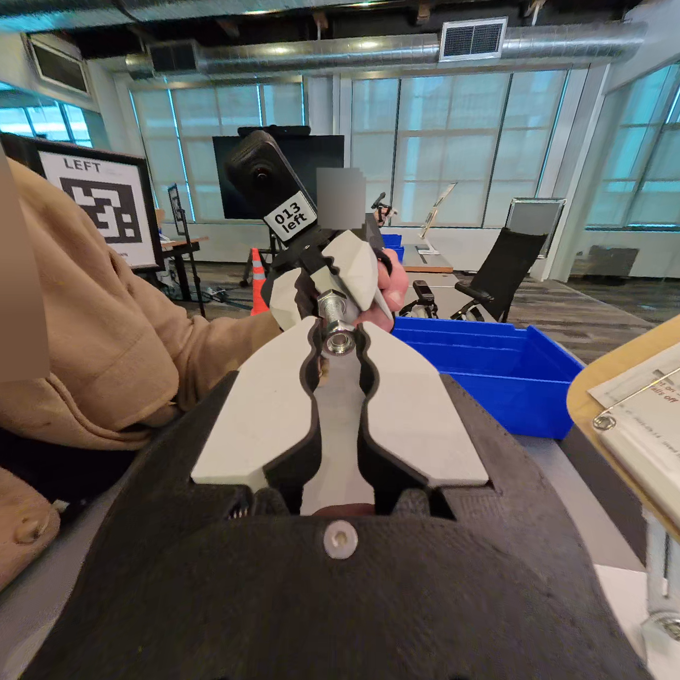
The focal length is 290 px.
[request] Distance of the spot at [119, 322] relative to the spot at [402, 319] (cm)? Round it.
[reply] Somewhere around 45 centimeters.
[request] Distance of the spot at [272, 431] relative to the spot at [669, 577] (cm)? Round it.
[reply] Somewhere around 31 centimeters.
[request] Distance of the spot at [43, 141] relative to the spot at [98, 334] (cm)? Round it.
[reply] Somewhere around 69 centimeters.
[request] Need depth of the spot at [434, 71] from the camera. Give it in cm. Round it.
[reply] 400 centimeters from the camera.
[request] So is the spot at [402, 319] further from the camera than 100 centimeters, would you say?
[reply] Nope.
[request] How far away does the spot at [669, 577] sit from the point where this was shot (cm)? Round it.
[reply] The camera is 20 centimeters from the spot at [669, 577].
